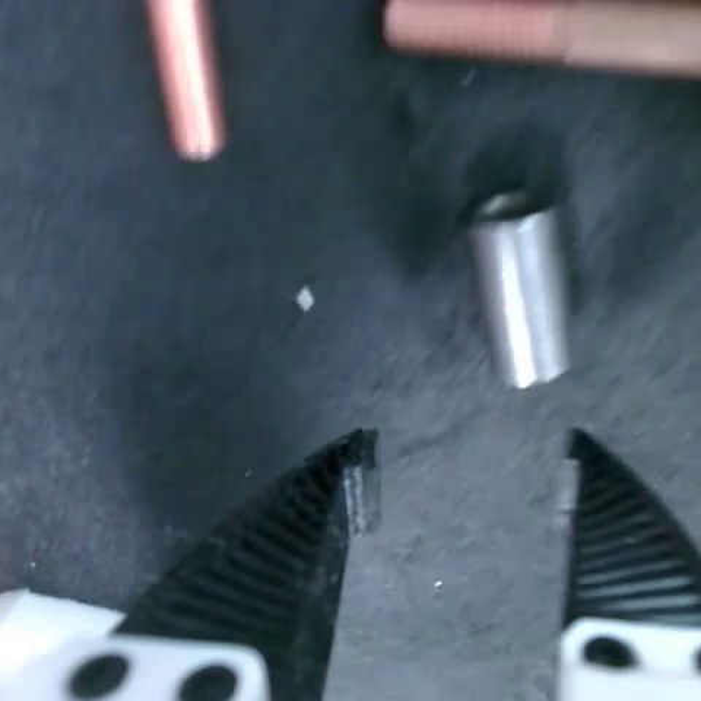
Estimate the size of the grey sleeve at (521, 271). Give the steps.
Real span ~ 3.8 cm
Edges: (507, 193), (541, 382)
Apparent span = sqrt((541 - 507)**2 + (382 - 193)**2) = 192 px
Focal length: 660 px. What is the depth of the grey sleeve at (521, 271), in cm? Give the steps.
Distance = focal length * real span / apparent span = 660 * 3.8 / 192 = 13.1 cm
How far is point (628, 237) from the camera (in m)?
0.132
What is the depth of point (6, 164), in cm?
13.4
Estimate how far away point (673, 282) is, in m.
0.136
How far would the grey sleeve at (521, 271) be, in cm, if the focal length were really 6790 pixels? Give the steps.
Distance = focal length * real span / apparent span = 6790 * 3.8 / 192 = 134.4 cm
